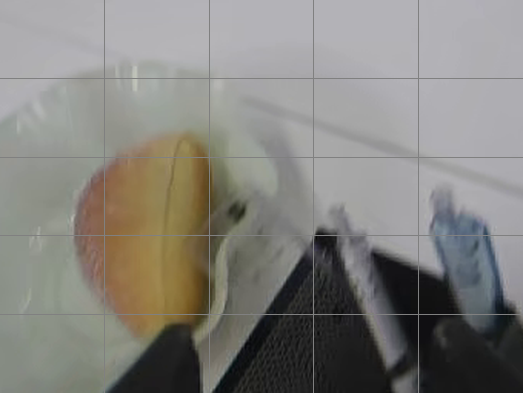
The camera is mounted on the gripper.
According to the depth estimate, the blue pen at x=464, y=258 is 18.7 centimeters from the camera.
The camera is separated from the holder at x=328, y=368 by 27.6 centimeters.
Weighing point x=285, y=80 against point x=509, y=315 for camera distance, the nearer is point x=509, y=315.
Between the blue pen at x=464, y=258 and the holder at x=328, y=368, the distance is 10.5 centimeters.
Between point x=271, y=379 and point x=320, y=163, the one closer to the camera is point x=271, y=379.
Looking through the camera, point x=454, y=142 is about 37.7 centimeters away.
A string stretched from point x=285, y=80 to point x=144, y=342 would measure 18.2 centimeters.
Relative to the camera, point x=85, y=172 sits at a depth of 46.3 centimeters.
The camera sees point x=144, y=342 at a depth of 36.0 centimeters.
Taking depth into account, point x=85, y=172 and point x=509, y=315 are 31.5 centimeters apart.
